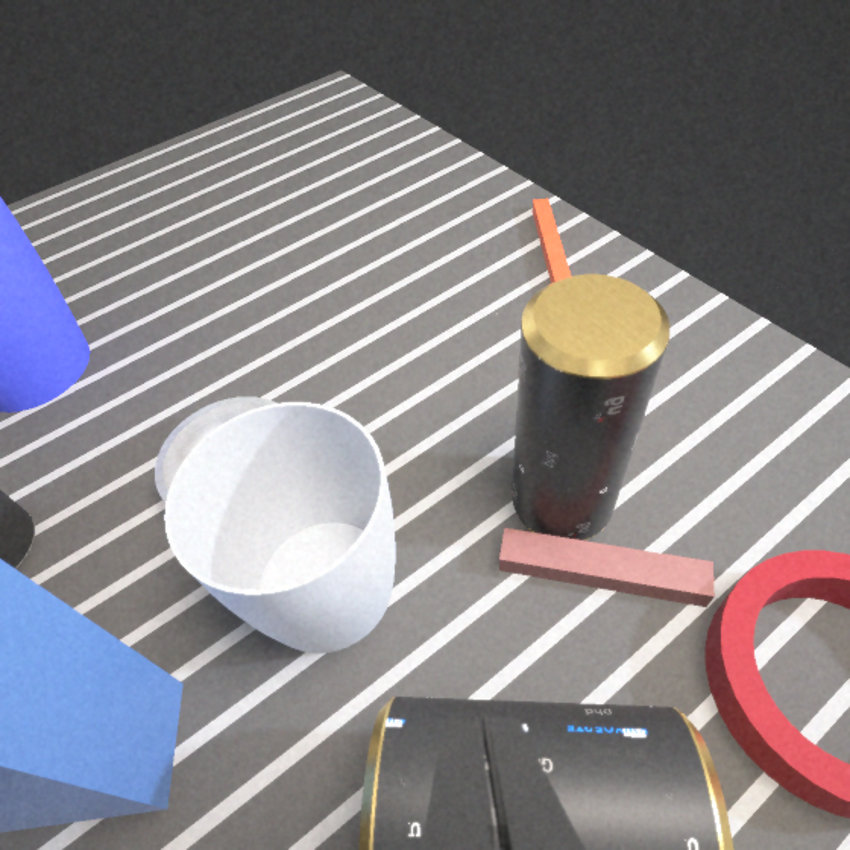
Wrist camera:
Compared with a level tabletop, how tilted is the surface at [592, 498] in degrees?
90°.
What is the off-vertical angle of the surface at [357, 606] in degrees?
5°.
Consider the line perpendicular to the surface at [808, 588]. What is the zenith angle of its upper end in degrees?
90°.
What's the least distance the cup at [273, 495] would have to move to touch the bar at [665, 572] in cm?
5.1 centimetres.
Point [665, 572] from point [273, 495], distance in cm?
19.0 centimetres.
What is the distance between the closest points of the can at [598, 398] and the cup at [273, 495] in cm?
6.2 centimetres.
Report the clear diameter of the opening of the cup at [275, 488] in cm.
8.2 centimetres.
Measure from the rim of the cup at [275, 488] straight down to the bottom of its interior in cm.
9.0 centimetres.
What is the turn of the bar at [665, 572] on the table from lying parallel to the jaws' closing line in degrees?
14°.
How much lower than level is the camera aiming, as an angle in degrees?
53°.
